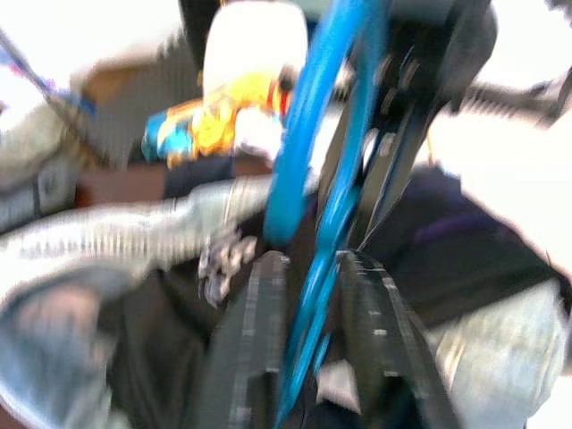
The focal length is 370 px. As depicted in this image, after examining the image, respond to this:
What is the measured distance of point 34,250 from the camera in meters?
0.207

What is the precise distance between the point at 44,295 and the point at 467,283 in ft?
0.725

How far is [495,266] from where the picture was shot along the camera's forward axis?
0.191 m

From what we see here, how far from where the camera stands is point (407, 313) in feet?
0.260

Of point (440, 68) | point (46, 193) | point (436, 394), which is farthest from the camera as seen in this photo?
point (46, 193)

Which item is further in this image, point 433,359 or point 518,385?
point 518,385

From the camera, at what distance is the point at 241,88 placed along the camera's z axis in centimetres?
70.0

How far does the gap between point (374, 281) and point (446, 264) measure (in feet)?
0.394

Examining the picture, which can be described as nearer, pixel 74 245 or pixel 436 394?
pixel 436 394

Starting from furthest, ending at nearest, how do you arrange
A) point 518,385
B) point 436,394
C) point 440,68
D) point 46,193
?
1. point 46,193
2. point 518,385
3. point 440,68
4. point 436,394

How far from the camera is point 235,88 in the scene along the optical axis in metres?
0.706

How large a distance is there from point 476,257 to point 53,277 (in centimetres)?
22.7

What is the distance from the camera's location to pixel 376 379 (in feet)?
0.225

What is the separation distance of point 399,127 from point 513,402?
14.9 centimetres

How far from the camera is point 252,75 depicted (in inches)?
27.38

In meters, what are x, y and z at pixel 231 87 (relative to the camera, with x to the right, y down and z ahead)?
(-0.111, -0.243, 0.712)

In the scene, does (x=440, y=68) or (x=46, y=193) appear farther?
(x=46, y=193)

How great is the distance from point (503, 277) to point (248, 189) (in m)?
0.158

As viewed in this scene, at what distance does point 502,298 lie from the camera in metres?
0.185

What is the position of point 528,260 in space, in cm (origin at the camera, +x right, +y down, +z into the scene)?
(12.9, 2.6, 19.6)

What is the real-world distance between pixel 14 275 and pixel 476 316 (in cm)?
24.6

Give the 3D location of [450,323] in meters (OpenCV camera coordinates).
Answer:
(0.087, 0.060, 0.196)

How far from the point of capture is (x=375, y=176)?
147mm
